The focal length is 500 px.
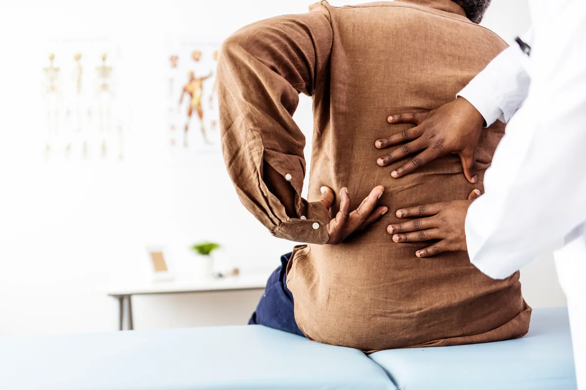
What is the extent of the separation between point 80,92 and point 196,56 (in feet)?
2.46

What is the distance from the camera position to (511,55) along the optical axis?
90cm

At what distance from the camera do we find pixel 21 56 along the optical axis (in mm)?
3047

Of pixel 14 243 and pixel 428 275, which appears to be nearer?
pixel 428 275

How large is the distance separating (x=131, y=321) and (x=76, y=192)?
91cm

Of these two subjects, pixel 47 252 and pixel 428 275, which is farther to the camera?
pixel 47 252

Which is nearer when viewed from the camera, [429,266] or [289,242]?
[429,266]

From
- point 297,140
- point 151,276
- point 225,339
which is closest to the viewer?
point 297,140

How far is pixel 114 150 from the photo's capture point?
3086 millimetres

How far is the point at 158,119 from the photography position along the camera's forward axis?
10.2 ft

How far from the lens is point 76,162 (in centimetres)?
306

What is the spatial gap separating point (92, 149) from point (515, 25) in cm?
297

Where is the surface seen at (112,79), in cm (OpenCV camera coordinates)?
(-113, -72, 310)

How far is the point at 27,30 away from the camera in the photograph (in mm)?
3045

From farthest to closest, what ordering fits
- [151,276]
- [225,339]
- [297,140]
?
[151,276] → [225,339] → [297,140]

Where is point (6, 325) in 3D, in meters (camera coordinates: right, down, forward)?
(-1.71, 0.78, 2.97)

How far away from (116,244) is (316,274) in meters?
2.33

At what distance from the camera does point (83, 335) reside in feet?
3.64

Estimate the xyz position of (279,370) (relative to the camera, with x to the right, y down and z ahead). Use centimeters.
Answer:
(-2, 28, 80)

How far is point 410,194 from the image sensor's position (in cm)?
94

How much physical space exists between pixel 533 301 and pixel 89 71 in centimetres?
333

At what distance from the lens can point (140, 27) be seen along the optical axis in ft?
10.2

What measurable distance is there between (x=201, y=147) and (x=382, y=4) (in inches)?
89.3
